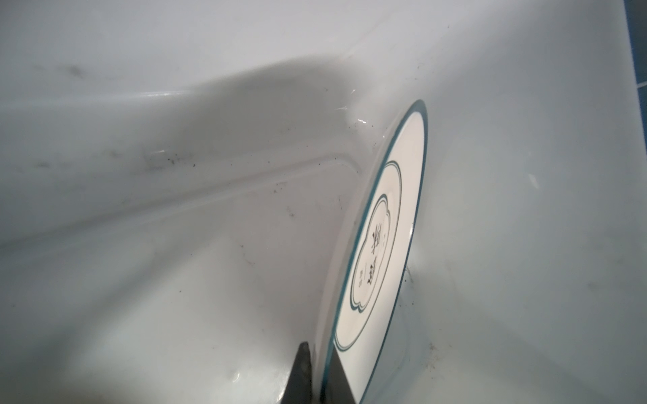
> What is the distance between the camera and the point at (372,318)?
~16.2 centimeters
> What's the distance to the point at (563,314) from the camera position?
~15.6 centimeters
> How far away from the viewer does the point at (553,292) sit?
~15.7 centimeters
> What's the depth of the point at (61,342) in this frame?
~10.0 centimeters
